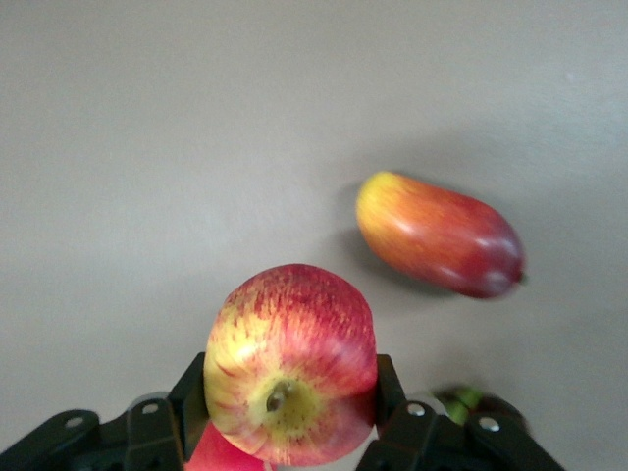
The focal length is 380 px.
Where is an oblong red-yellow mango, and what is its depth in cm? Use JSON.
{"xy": [439, 235], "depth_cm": 23.6}
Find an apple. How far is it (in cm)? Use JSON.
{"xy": [291, 358], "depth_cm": 12.2}
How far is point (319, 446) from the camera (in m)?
0.13
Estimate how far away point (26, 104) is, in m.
0.31
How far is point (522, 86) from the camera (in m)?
0.27
